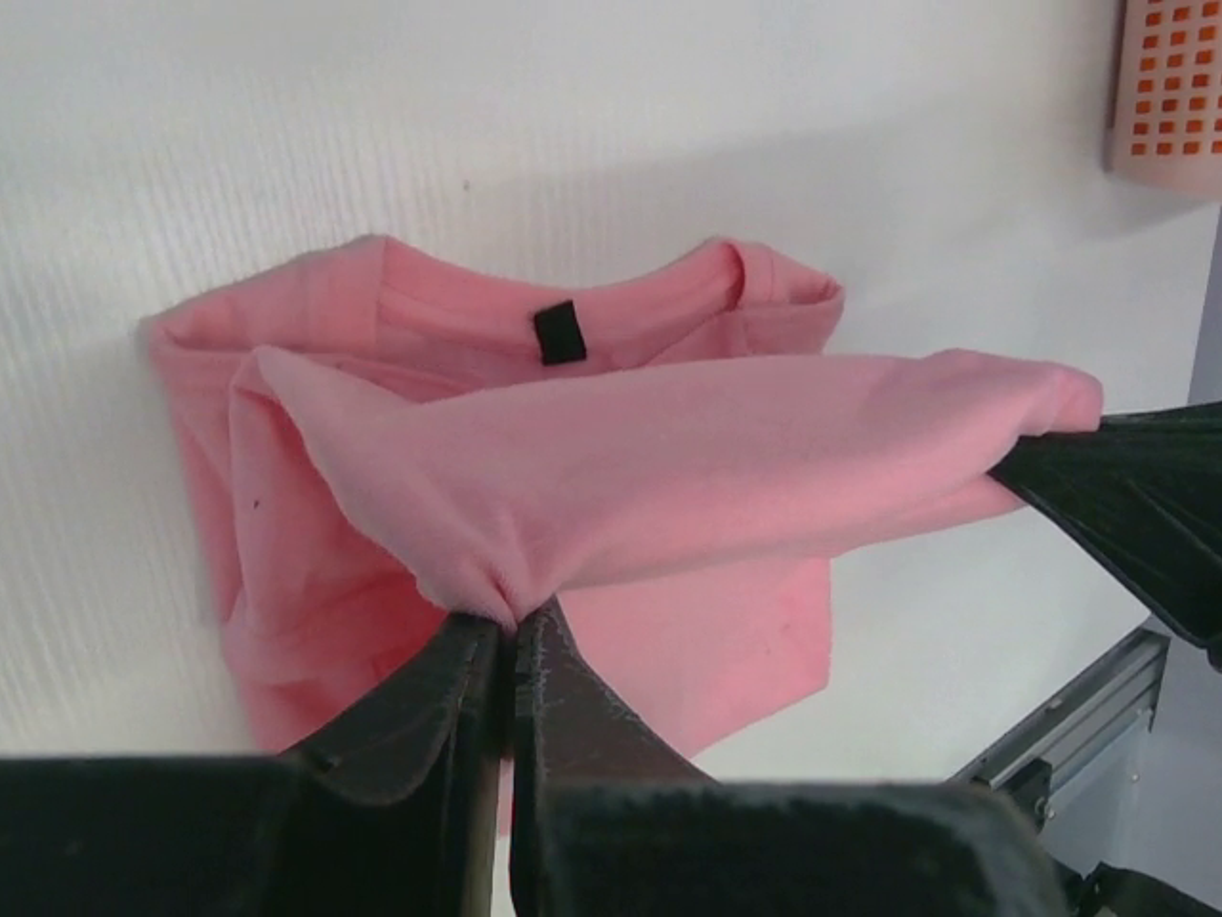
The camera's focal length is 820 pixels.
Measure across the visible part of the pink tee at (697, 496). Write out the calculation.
Actual size ~ 24.8 cm
Endpoints: (190, 492), (1017, 500)
Size in pixels = sqrt((1017 - 190)**2 + (500 - 492)**2) = 827 px
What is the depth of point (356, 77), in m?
0.226
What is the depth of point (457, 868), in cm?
7.3
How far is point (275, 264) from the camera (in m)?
0.226
